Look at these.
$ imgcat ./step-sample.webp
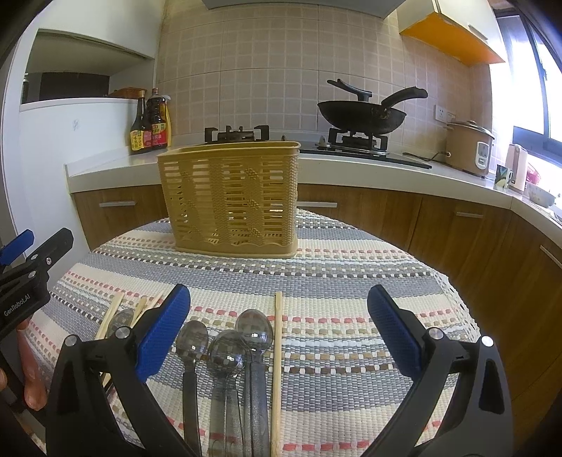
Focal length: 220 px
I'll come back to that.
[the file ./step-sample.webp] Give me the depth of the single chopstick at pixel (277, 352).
roughly 166 mm
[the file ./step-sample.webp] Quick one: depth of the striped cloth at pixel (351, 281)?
roughly 246 mm
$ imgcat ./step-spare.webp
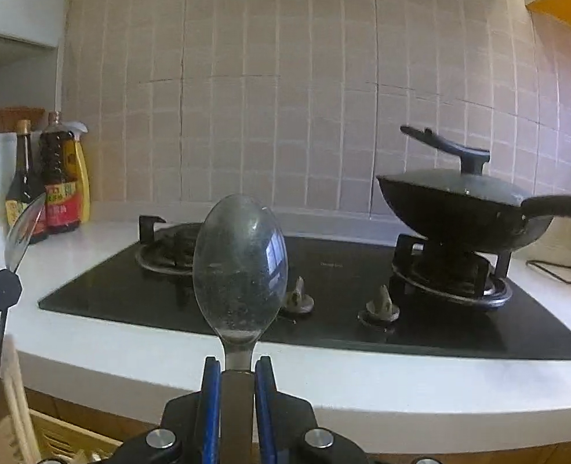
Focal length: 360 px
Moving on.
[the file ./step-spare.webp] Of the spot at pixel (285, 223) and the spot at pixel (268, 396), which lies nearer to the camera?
the spot at pixel (268, 396)
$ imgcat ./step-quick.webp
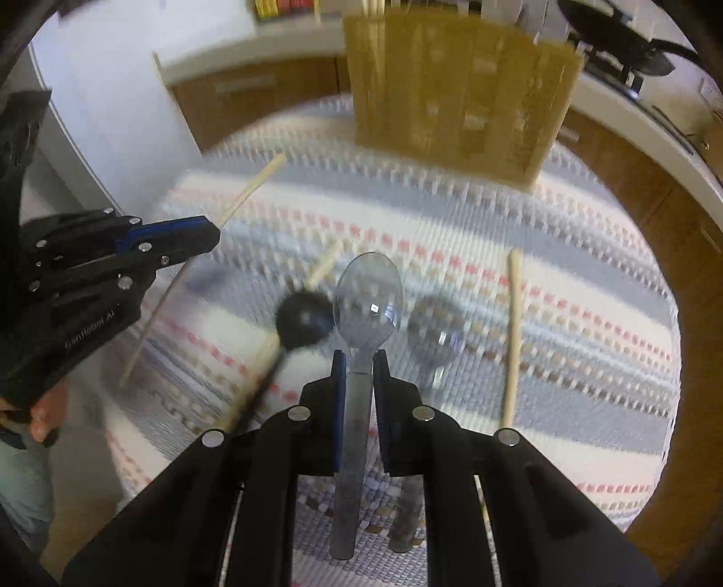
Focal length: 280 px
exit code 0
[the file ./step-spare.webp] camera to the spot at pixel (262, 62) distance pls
roughly 760 mm
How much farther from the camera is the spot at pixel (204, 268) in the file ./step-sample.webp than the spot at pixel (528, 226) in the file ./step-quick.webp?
66 mm
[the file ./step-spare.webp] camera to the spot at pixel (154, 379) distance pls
roughly 262 mm
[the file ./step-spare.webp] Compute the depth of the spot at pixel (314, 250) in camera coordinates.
roughly 654 mm
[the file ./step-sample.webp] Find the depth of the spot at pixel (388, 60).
roughly 724 mm
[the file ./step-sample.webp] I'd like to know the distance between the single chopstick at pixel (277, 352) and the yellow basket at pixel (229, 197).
roughly 180 mm
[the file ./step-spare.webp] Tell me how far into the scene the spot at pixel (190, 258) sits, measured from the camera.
roughly 517 mm
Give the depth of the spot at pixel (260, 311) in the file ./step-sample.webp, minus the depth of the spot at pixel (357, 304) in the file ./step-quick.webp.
74 mm
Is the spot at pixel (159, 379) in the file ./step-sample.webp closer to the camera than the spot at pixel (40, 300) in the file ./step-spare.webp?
yes
